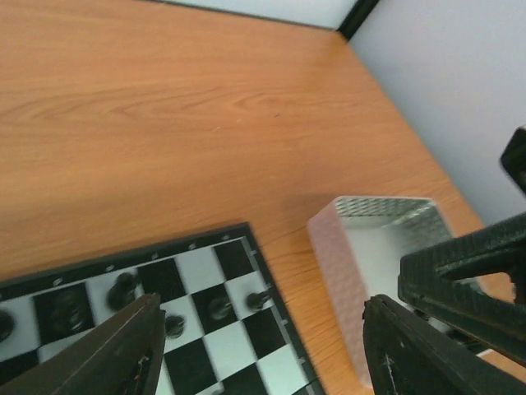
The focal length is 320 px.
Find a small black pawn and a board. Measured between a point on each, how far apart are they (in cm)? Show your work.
Small black pawn: at (256, 300), depth ≈ 25.5 cm
Board: at (251, 351), depth ≈ 23.9 cm
Gap across the image ≈ 3.4 cm
Depth gap = 25.5 - 23.9 = 1.6 cm
Total distance = √(gap across the image² + depth gap²) = √(3.4² + 1.6²) = 3.8 cm
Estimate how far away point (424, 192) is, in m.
0.49
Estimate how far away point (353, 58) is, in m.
0.64
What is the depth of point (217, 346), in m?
0.23
